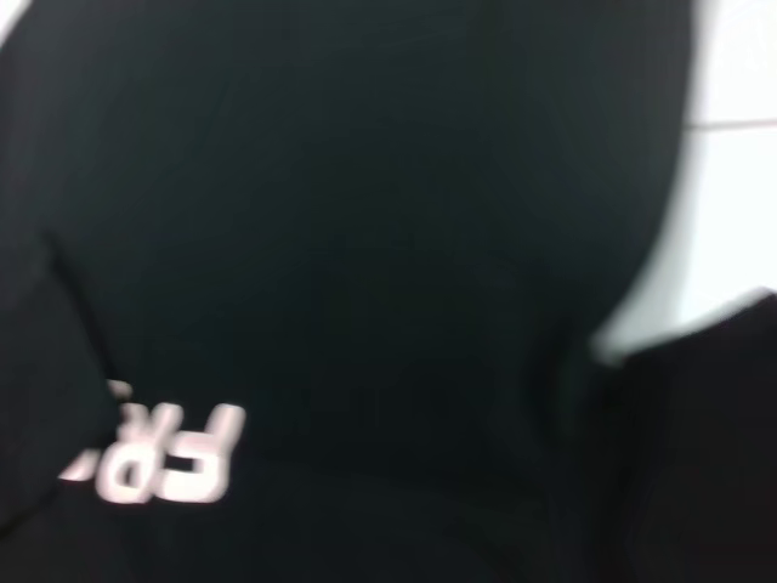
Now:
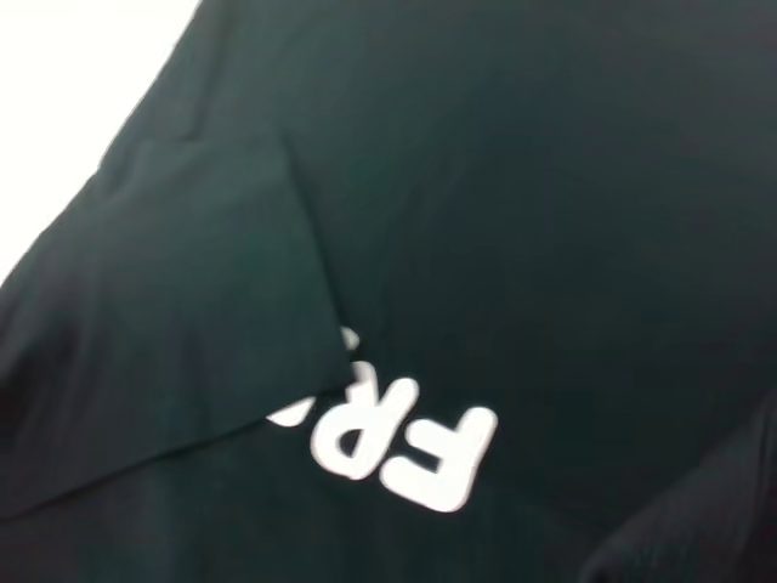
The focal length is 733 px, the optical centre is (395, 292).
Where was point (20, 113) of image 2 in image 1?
out of view
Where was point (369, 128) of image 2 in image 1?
[105, 200]
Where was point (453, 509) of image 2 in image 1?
[220, 496]
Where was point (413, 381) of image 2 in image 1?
[171, 405]
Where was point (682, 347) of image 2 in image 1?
[367, 297]
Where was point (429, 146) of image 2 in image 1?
[155, 199]
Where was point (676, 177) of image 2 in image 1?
[346, 158]
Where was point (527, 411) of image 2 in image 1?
[261, 393]
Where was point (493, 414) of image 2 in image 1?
[238, 406]
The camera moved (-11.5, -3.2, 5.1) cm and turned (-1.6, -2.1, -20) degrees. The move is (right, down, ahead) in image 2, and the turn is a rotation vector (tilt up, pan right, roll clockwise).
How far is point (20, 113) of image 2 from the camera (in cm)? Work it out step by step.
Same point in image 1: out of view, so can't triangulate
Depth ~ 48.6 cm
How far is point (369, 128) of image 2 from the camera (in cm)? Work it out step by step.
Same point in image 1: (105, 200)
Lens distortion: small
Without the rotation = (105, 200) rotated by (1.6, 2.1, 20) degrees = (185, 92)
Shift in x = 185 - 369 = -184 px
Pixels from centre = 185 - 395 = -210 px
Depth = (focal length * move right - pixels from centre * move ahead) / shift = (733 * (-11.5) - (-210) * 5.1) / (-184) = (-8429.5 - (-1071)) / (-184) = -7358.5 / (-184) = 40.0 cm
